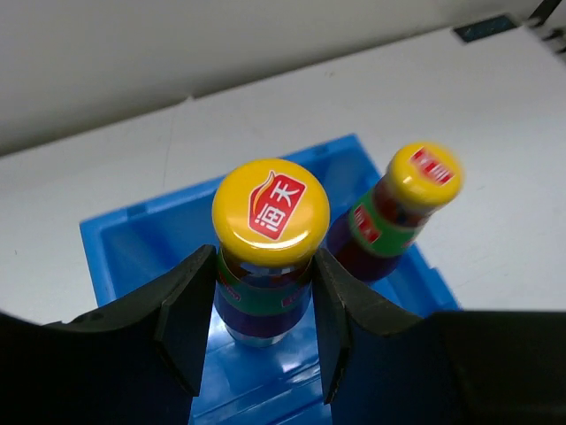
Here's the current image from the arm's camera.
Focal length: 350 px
Tell me which of the spot at (401, 208) and the spot at (235, 309) is more distant from the lens. spot at (401, 208)
Give me the depth of the spot at (153, 44). Give it in centimetres. 34.7
Can you tell how far the spot at (189, 298) is from the camera, in centimetres? 10.4
So how far away from us is the spot at (294, 105) in this picture, in centimetres? 41.8
I need to know if the spot at (298, 212) is closer than 5.4 centimetres to the camera. no
Is the spot at (279, 105) nearer than 90 centimetres to the camera or not? yes
Now find how far the spot at (153, 44) is from the spot at (189, 298). Give it in centimetres. 32.9
